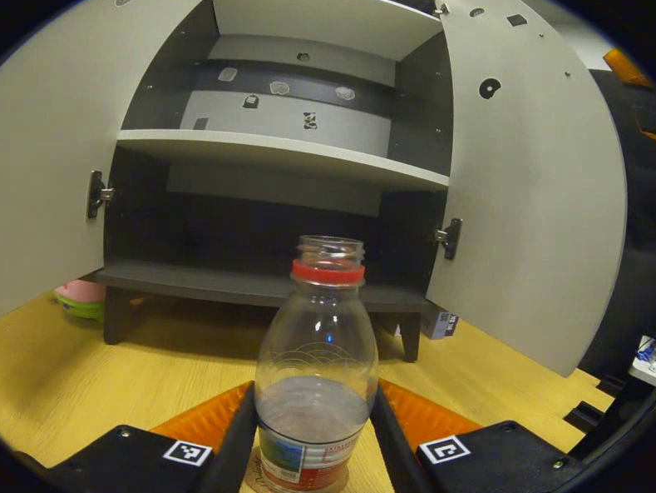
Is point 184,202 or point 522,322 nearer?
point 522,322

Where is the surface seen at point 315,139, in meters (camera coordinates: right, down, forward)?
(-0.026, -0.281, 0.570)

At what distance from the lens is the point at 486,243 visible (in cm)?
27.3

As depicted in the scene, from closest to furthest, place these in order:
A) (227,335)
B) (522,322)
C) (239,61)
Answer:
1. (522,322)
2. (227,335)
3. (239,61)

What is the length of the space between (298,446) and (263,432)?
0.022 meters

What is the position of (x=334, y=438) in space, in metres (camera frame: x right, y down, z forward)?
(0.005, 0.102, 0.094)

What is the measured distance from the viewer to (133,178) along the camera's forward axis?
0.985 ft

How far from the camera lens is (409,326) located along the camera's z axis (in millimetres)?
393

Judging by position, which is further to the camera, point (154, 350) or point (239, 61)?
point (239, 61)

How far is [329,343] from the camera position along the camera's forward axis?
0.101 m

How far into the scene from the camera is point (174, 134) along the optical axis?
0.799 ft

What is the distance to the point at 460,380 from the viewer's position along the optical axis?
34.8 cm

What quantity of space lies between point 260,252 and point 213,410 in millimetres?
447

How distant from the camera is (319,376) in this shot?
0.099 metres

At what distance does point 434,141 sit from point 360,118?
9.53 inches

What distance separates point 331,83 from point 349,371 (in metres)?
0.668

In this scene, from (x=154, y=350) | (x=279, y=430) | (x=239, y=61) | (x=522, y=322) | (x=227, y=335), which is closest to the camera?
(x=279, y=430)

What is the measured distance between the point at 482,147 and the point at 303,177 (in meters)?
0.343

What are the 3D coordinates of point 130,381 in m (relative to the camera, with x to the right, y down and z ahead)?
(-0.239, 0.185, 0.215)

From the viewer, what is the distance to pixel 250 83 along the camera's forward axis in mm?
492

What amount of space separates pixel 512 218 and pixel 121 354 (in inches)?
20.75

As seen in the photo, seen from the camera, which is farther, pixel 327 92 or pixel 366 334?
pixel 327 92

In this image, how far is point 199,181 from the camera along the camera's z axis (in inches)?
18.70
